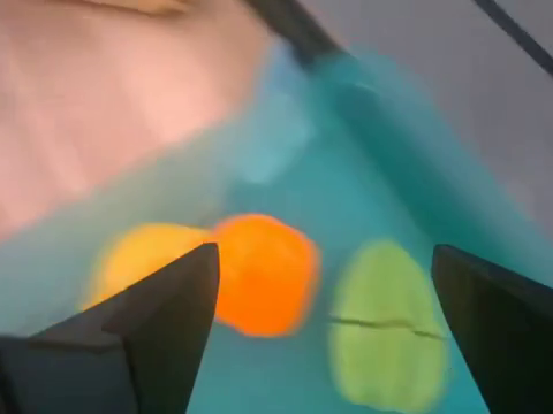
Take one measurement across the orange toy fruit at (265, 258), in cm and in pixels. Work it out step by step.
True size ≈ 5.3 cm
Edge pixels: (265, 215), (265, 336)
Size in the image = 336 − 215 = 121 px
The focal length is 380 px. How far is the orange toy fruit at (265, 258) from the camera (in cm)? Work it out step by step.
Distance from the camera = focal length × true size ÷ size in the image = 380 × 5.3 ÷ 121 = 16.6 cm
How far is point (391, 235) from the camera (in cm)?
21.6
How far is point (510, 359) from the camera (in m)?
0.074
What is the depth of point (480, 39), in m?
0.282
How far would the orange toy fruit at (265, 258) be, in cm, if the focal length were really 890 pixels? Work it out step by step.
Distance from the camera = focal length × true size ÷ size in the image = 890 × 5.3 ÷ 121 = 39.0 cm
